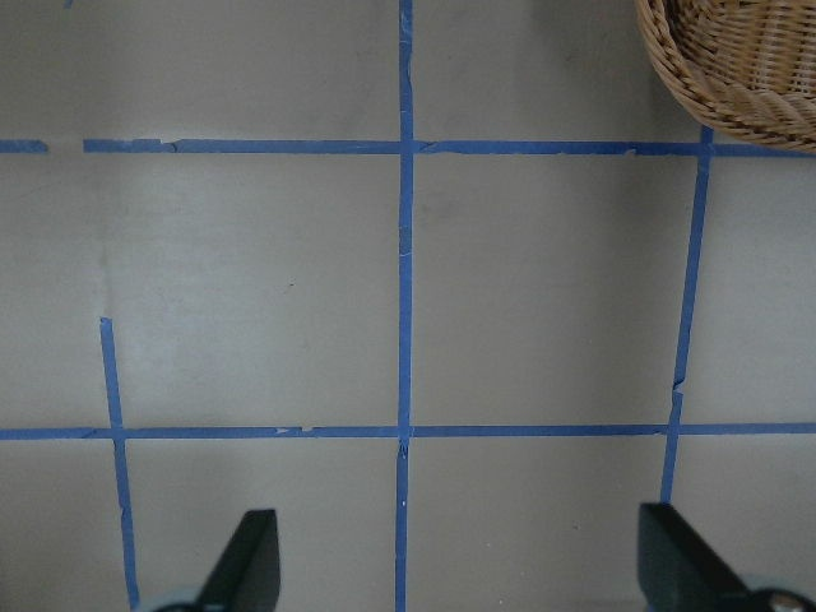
the basket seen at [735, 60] position wrt fingertips - 23.0 cm to the right; 20.9 cm up; 30.7 cm forward
